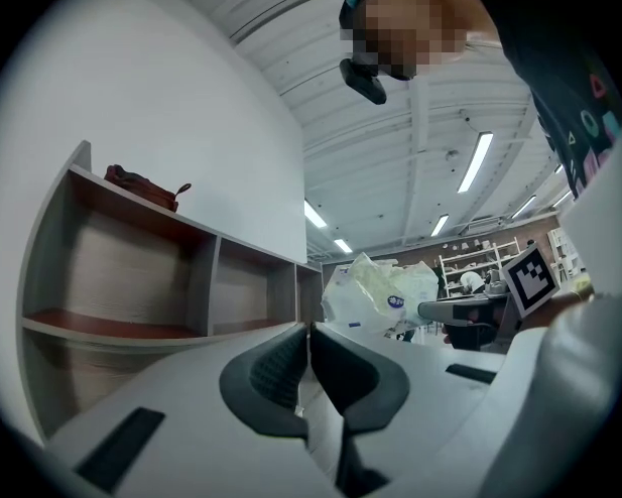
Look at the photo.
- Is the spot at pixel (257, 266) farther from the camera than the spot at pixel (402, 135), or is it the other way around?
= spot at pixel (402, 135)
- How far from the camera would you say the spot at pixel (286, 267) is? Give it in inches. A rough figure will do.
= 22
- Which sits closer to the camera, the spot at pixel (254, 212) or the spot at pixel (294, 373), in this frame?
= spot at pixel (294, 373)
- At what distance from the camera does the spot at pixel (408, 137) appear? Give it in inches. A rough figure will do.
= 52
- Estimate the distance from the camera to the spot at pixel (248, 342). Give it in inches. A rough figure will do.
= 3
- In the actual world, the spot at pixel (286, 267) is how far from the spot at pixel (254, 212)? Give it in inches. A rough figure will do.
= 10
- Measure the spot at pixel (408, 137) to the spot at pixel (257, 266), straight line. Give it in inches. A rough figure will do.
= 80
